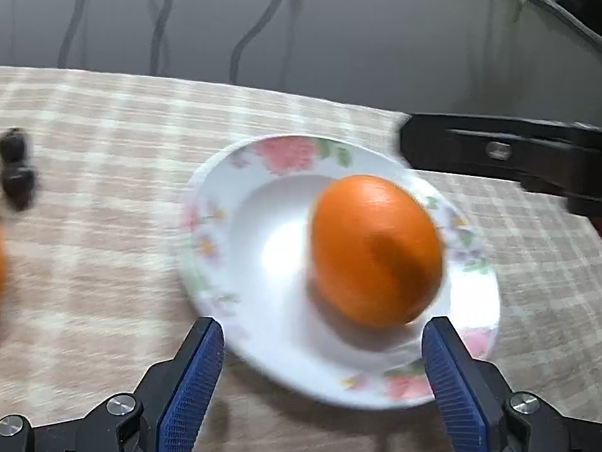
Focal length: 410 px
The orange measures 2.6 inches across.
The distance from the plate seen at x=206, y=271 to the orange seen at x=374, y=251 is 3.0 inches.
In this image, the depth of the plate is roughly 7.0 inches.
